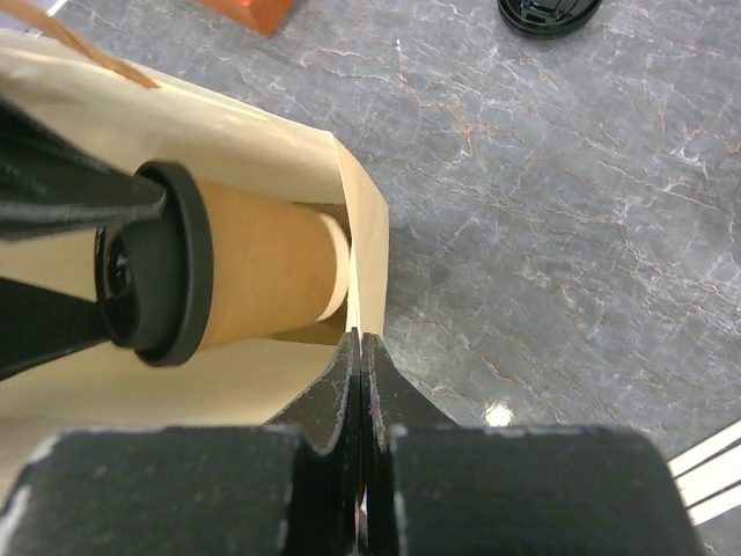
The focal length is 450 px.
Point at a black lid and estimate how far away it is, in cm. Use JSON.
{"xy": [536, 17], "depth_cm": 39.8}
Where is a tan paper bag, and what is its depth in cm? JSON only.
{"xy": [124, 122], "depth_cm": 18.7}
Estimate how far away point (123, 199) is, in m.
0.16
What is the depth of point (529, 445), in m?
0.03
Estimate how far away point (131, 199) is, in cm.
15.9
